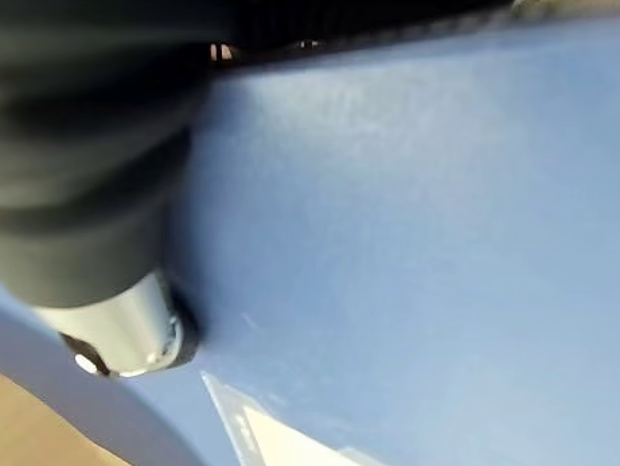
- Give me the range from the camera to the surface at x=23, y=278. (Unit: meters) No need to be exact.
- About 0.06 meters
- Tell me if the surface at x=260, y=418 is farther away than the surface at x=6, y=325.
- No
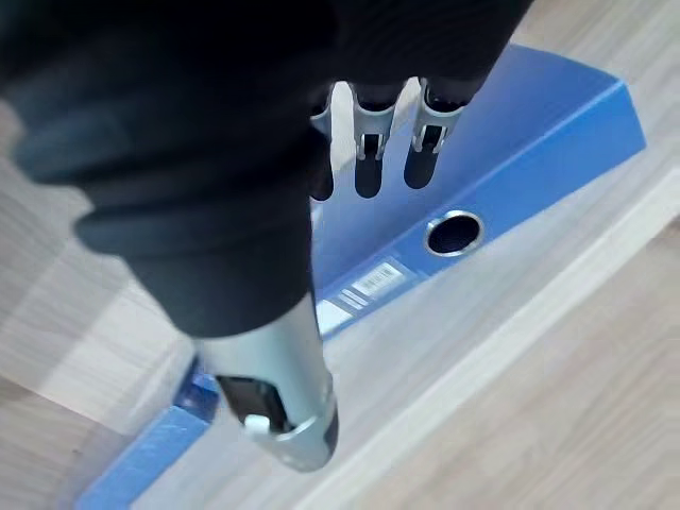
- Give me the range from the camera to the surface at x=372, y=439. (Unit: meters) No need to be exact.
- About 0.14 meters
- Tell me if the surface at x=411, y=353 is farther away than the surface at x=88, y=253.
- No
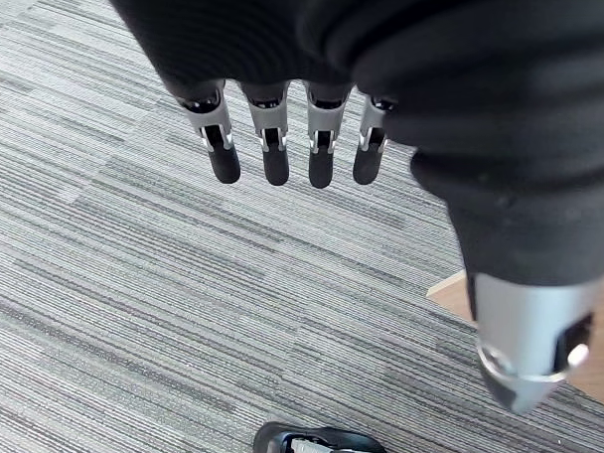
- Give me the range from the camera to the surface at x=475, y=237. (Unit: meters) No need to be exact.
- About 0.05 meters
- Tell me if the surface at x=206, y=24 is farther away than the surface at x=92, y=319.
- No
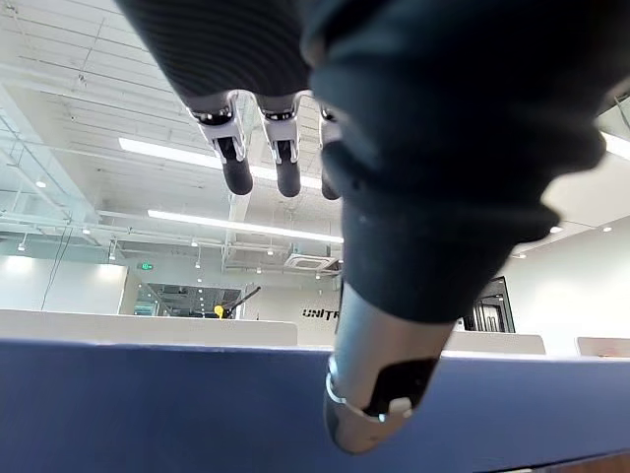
- Give me the range from the camera to the surface at x=164, y=372. (Unit: meters) No need to be exact.
- About 0.09 meters
- Tell me if the surface at x=198, y=60 is farther away than the surface at x=221, y=405.
- No
